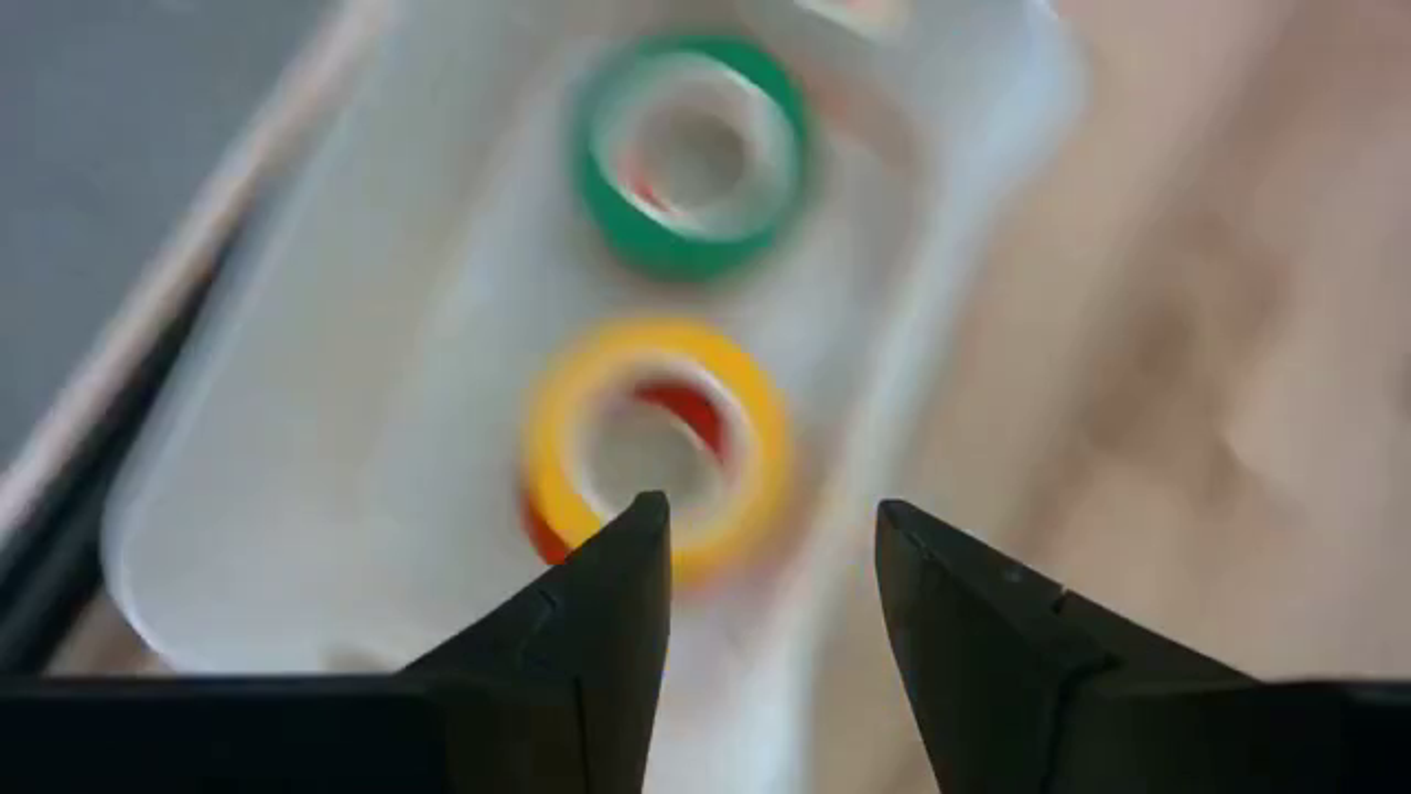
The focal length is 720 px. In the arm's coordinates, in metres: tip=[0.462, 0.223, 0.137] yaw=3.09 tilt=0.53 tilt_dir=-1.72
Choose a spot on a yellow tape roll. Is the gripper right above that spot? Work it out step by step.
Yellow tape roll: at (655, 453)
Where the gripper would land: (727, 530)
Gap right in the image ~ -0.022 m
Gap up in the image ~ 0.024 m
Image right, in the arm's axes = (cos(yaw), sin(yaw)) = (cos(3.09), sin(3.09)) = (-0.999, 0.052)
Image up, in the arm's axes = (-sin(yaw), cos(yaw)) = (-0.052, -0.999)
Move = gap right * image right + gap up * image up = -0.022 * (-0.999, 0.052) + 0.024 * (-0.052, -0.999) = (0.021, -0.025) m
Target = tip + move = (0.462, 0.223) + (0.021, -0.025) = (0.483, 0.198) m
Distance to move = sqrt(0.021**2 + (-0.025)**2) = 0.033 m
Lined up (within 0.02 m)? 0.033 >= 0.02, so no
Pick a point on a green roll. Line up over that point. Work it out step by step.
Green roll: at (691, 155)
Where the gripper would land: (727, 530)
Gap right in the image ~ -0.011 m
Gap up in the image ~ 0.125 m
Image right, in the arm's axes = (cos(yaw), sin(yaw)) = (cos(3.09), sin(3.09)) = (-0.999, 0.052)
Image up, in the arm's axes = (-sin(yaw), cos(yaw)) = (-0.052, -0.999)
Move = gap right * image right + gap up * image up = -0.011 * (-0.999, 0.052) + 0.125 * (-0.052, -0.999) = (0.004, -0.125) m
Target = tip + move = (0.462, 0.223) + (0.004, -0.125) = (0.466, 0.098) m
Distance to move = sqrt(0.004**2 + (-0.125)**2) = 0.125 m
Lined up before moving (within 0.02 m)? 0.125 >= 0.02, so no
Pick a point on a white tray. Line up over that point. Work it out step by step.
White tray: at (265, 466)
Where the gripper would land: (727, 530)
Gap right in the image ~ -0.145 m
Gap up in the image ~ 0.020 m
Image right, in the arm's axes = (cos(yaw), sin(yaw)) = (cos(3.09), sin(3.09)) = (-0.999, 0.052)
Image up, in the arm's axes = (-sin(yaw), cos(yaw)) = (-0.052, -0.999)
Move = gap right * image right + gap up * image up = -0.145 * (-0.999, 0.052) + 0.020 * (-0.052, -0.999) = (0.144, -0.028) m
Target = tip + move = (0.462, 0.223) + (0.144, -0.028) = (0.606, 0.195) m
Distance to move = sqrt(0.144**2 + (-0.028)**2) = 0.147 m
Lined up before moving (within 0.02 m)? 0.147 >= 0.02, so no
